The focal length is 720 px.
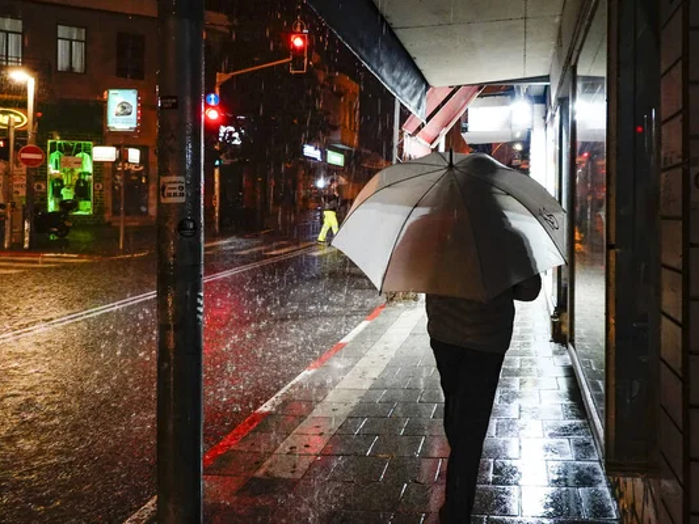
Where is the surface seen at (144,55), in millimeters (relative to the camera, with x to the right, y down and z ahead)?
(-10268, -10370, 36425)

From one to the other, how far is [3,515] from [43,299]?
29.9 feet

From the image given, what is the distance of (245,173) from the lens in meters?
46.6

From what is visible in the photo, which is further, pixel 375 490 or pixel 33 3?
pixel 33 3

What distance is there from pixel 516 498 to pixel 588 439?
127 cm

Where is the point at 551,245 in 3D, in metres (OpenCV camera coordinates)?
(1.04, -0.08, 3.71)

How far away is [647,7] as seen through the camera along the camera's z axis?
324 centimetres

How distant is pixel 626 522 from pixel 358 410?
9.52 ft

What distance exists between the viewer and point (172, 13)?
3.42 m

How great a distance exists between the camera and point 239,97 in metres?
38.6

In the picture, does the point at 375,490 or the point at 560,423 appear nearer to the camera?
the point at 375,490

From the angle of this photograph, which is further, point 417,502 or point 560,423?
point 560,423

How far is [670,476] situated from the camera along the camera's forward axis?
114 inches

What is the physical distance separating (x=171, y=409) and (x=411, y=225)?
1508 mm

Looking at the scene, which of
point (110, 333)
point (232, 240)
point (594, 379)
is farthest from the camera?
point (232, 240)

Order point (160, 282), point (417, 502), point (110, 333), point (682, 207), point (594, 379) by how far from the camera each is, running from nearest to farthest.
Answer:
1. point (682, 207)
2. point (160, 282)
3. point (417, 502)
4. point (594, 379)
5. point (110, 333)

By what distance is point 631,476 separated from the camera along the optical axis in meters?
3.32

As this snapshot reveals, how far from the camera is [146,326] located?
1058 centimetres

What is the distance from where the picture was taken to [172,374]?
3553 millimetres

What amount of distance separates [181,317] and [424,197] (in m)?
1.35

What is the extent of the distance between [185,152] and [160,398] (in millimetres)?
1218

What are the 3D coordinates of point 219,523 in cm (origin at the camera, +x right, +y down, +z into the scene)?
(-75, 151, 418)

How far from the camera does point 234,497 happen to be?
15.0 ft
